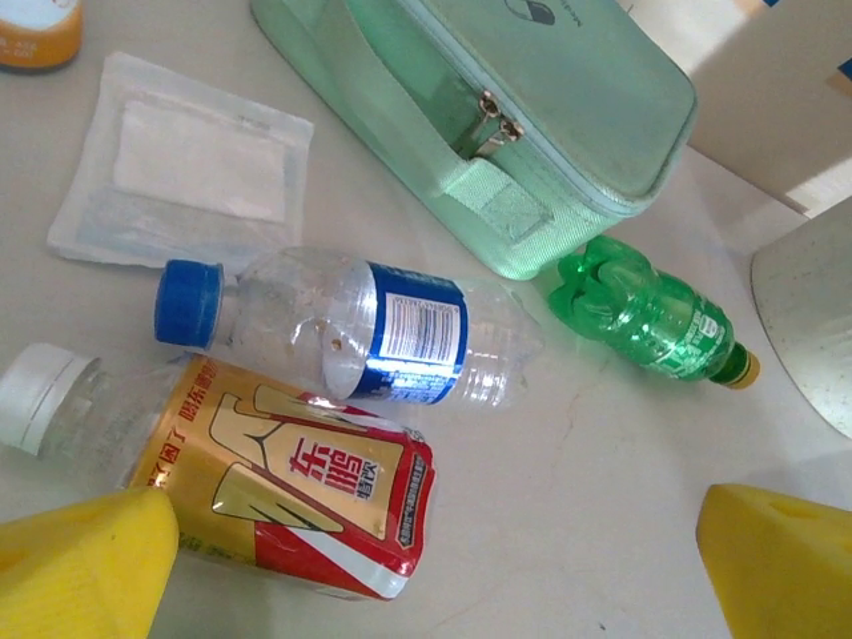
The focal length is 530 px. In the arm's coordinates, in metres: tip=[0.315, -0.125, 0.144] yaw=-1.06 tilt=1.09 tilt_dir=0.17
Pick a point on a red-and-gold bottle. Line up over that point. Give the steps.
Red-and-gold bottle: pixel (285, 487)
Spot straight below the gripper: (288, 557)
Gap right in the picture ≈ -0.006 m
Gap up in the picture ≈ 0.018 m
Picture right, in the arm's axes = (cos(yaw), sin(yaw)) = (cos(-1.06), sin(-1.06)) = (0.489, -0.872)
Picture up, in the arm's axes = (-sin(yaw), cos(yaw)) = (0.872, 0.489)
Move = gap right × picture right + gap up × picture up = -0.006 × (0.489, -0.872) + 0.018 × (0.872, 0.489) = (0.013, 0.014) m
New position = tip + move = (0.315, -0.125) + (0.013, 0.014) = (0.328, -0.111) m
Distance to move = √(0.013² + 0.014²) = 0.019 m
Lined up before moving (within 0.02 m)? 0.019 < 0.02, so yes
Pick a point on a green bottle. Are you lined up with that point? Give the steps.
Green bottle: pixel (654, 320)
Spot straight below the gripper: (288, 557)
Gap right in the picture ≈ 0.199 m
Gap up in the picture ≈ 0.137 m
Picture right, in the arm's axes = (cos(yaw), sin(yaw)) = (cos(-1.06), sin(-1.06)) = (0.489, -0.872)
Picture up, in the arm's axes = (-sin(yaw), cos(yaw)) = (0.872, 0.489)
Move = gap right × picture right + gap up × picture up = 0.199 × (0.489, -0.872) + 0.137 × (0.872, 0.489) = (0.217, -0.107) m
New position = tip + move = (0.315, -0.125) + (0.217, -0.107) = (0.532, -0.232) m
Distance to move = √(0.217² + (-0.107)²) = 0.242 m
Lined up (within 0.02 m)? 0.242 ≥ 0.02, so no
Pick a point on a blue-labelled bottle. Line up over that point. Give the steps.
Blue-labelled bottle: pixel (360, 334)
Spot straight below the gripper: (288, 557)
Gap right in the picture ≈ 0.015 m
Gap up in the picture ≈ 0.075 m
Picture right, in the arm's axes = (cos(yaw), sin(yaw)) = (cos(-1.06), sin(-1.06)) = (0.489, -0.872)
Picture up, in the arm's axes = (-sin(yaw), cos(yaw)) = (0.872, 0.489)
Move = gap right × picture right + gap up × picture up = 0.015 × (0.489, -0.872) + 0.075 × (0.872, 0.489) = (0.073, 0.024) m
New position = tip + move = (0.315, -0.125) + (0.073, 0.024) = (0.388, -0.101) m
Distance to move = √(0.073² + 0.024²) = 0.077 m
Lined up before moving (within 0.02 m)? 0.077 ≥ 0.02, so no
